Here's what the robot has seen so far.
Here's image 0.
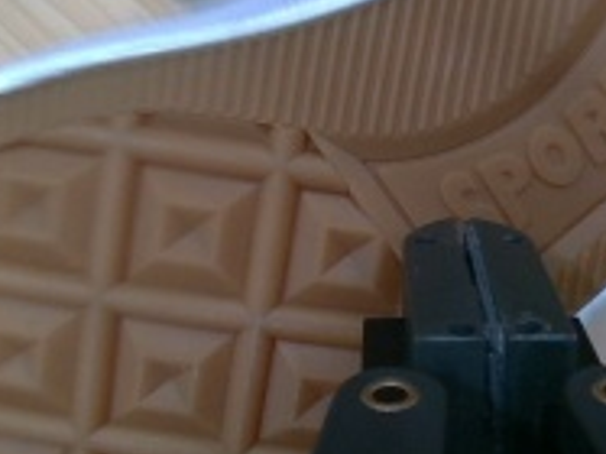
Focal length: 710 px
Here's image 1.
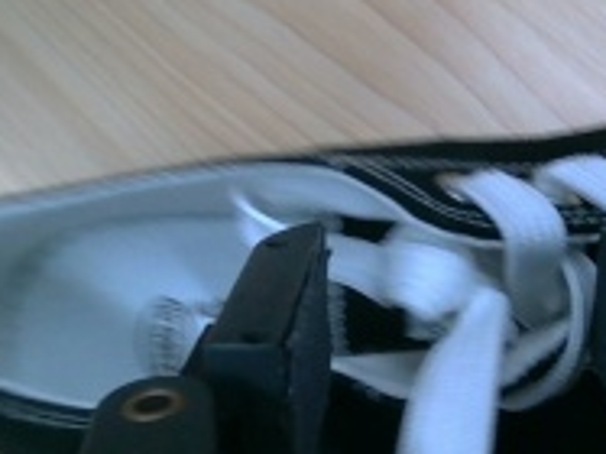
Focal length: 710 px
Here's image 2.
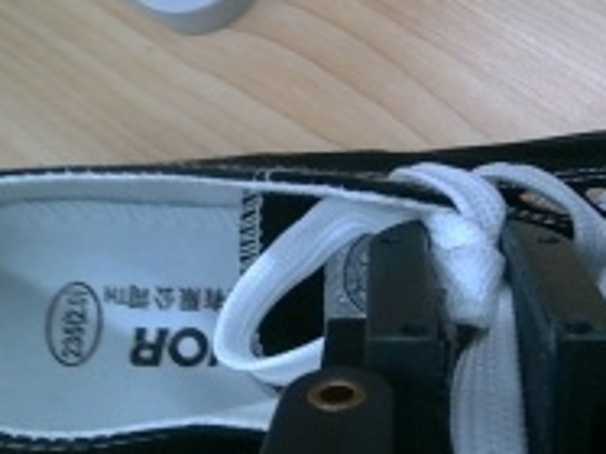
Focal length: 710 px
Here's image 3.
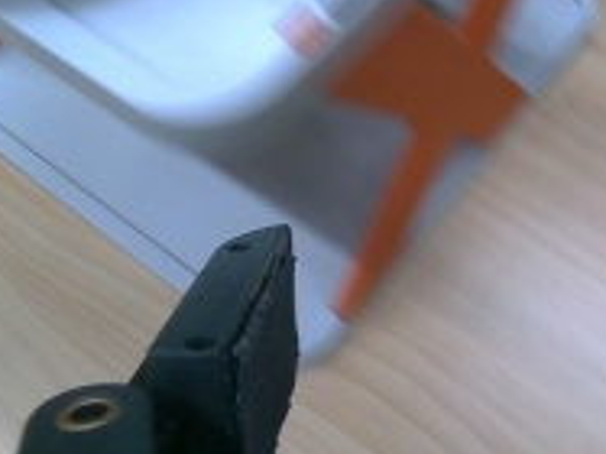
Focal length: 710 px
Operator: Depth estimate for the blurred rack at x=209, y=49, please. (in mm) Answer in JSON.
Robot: {"estimate_mm": 155}
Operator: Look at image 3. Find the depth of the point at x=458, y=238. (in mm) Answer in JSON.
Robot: {"estimate_mm": 318}
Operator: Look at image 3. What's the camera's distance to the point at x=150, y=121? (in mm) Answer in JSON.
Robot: {"estimate_mm": 150}
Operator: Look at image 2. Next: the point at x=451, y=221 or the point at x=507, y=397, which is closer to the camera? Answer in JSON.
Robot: {"estimate": "point at x=507, y=397"}
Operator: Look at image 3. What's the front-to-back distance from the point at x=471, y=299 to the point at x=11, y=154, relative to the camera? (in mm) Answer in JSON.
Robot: {"estimate_mm": 54}
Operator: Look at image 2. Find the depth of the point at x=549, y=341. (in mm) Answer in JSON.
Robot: {"estimate_mm": 72}
